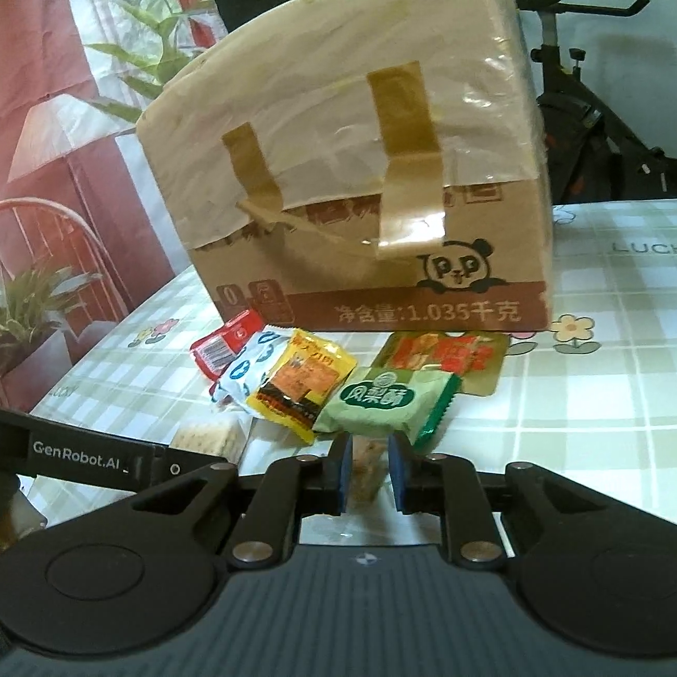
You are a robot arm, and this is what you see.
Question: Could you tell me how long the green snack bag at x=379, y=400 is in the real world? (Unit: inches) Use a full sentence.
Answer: Judging from the image, the green snack bag at x=379, y=400 is about 2.4 inches long.

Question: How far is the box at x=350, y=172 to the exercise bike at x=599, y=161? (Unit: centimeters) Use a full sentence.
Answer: Between the box at x=350, y=172 and the exercise bike at x=599, y=161, the distance is 116.5 centimeters.

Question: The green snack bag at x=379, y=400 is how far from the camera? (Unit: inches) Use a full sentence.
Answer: The estimated depth of the green snack bag at x=379, y=400 from the camera is 7.7 inches.

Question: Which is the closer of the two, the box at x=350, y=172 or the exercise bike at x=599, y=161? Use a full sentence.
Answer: In the depth comparison of the box at x=350, y=172 and the exercise bike at x=599, y=161, the closer one is the box.

